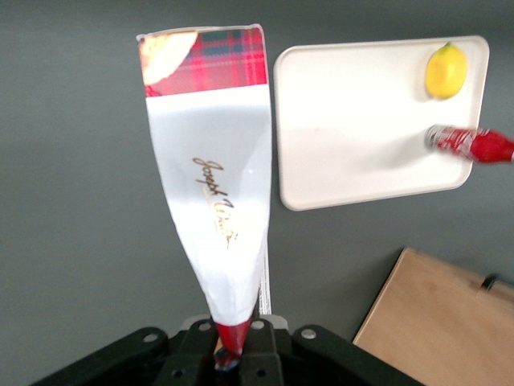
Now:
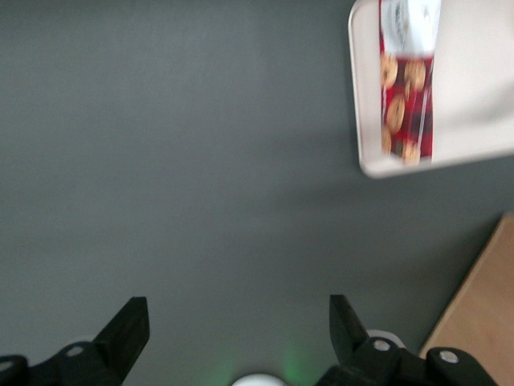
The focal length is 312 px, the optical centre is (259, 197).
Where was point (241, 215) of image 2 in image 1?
[163, 243]
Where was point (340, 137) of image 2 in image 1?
hidden
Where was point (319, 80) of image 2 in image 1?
hidden
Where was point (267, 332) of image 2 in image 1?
hidden
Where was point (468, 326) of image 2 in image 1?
[373, 349]
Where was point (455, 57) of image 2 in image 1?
[366, 109]
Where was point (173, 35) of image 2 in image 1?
[100, 54]
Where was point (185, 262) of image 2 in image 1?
[98, 291]
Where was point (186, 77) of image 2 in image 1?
[112, 98]
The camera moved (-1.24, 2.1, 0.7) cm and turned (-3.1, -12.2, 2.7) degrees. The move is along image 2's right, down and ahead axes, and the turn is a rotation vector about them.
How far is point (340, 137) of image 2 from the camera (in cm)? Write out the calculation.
Same point in image 1: hidden, so can't triangulate
Depth by eye ≈ 50.7 cm
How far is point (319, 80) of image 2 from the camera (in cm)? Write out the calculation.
Same point in image 1: hidden, so can't triangulate
Depth by eye ≈ 47.6 cm
